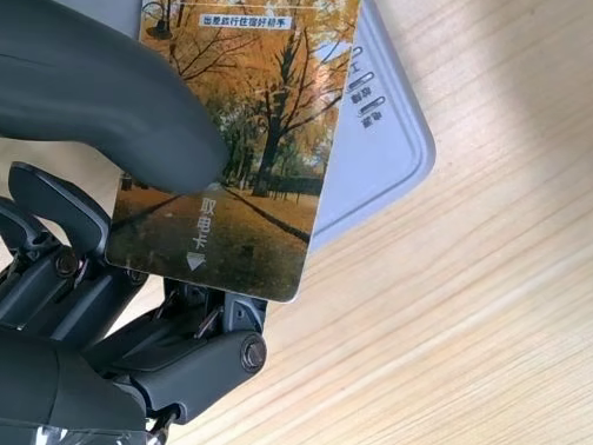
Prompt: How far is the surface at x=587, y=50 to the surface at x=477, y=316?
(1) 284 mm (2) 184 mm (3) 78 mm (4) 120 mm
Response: (4) 120 mm

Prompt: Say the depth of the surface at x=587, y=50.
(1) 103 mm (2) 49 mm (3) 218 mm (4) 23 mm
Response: (3) 218 mm

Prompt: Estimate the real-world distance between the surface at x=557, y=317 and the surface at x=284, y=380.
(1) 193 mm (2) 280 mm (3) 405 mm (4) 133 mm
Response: (4) 133 mm

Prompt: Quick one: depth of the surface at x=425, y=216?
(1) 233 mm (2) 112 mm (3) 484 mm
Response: (1) 233 mm

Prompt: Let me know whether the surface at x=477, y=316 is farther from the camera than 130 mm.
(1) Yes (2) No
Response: (1) Yes

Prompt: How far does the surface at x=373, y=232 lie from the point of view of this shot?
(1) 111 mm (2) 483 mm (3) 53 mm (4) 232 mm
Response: (4) 232 mm

